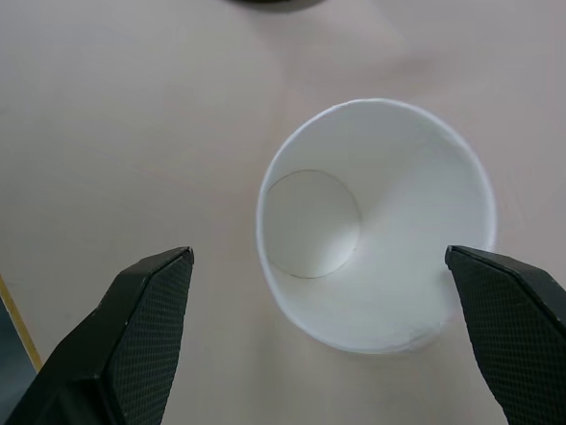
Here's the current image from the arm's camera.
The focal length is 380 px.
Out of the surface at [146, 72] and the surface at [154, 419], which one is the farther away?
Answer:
The surface at [146, 72]
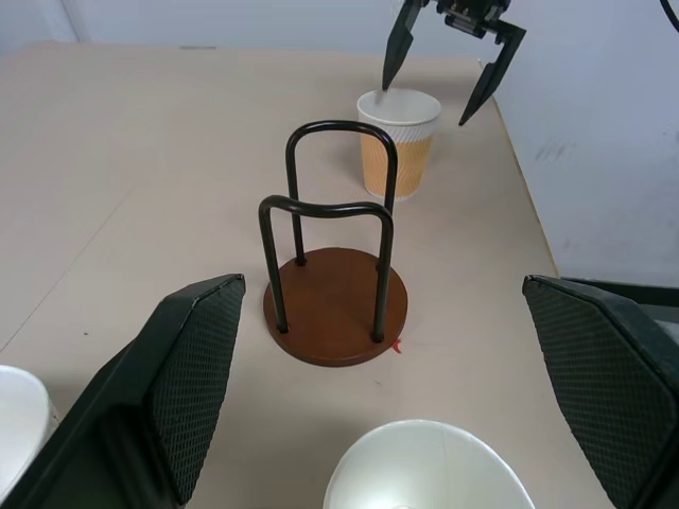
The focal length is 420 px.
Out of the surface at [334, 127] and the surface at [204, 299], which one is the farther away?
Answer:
The surface at [334, 127]
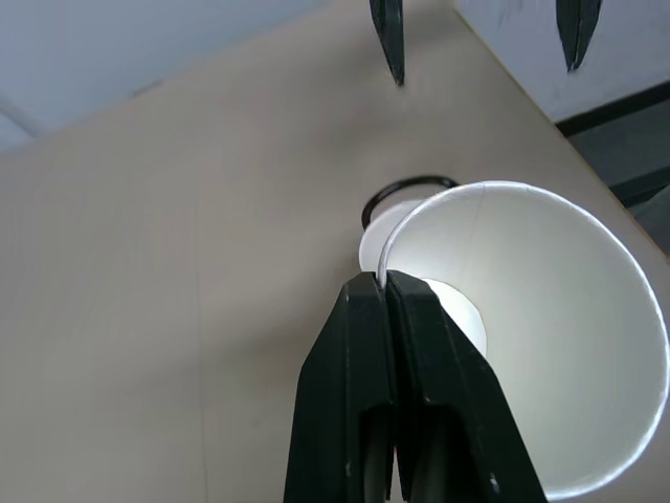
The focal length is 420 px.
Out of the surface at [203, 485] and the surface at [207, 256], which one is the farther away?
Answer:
The surface at [207, 256]
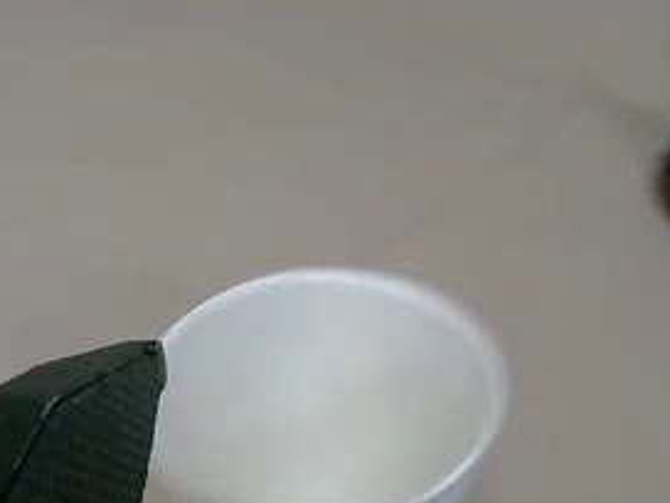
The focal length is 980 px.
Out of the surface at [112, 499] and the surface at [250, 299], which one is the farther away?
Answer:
The surface at [250, 299]
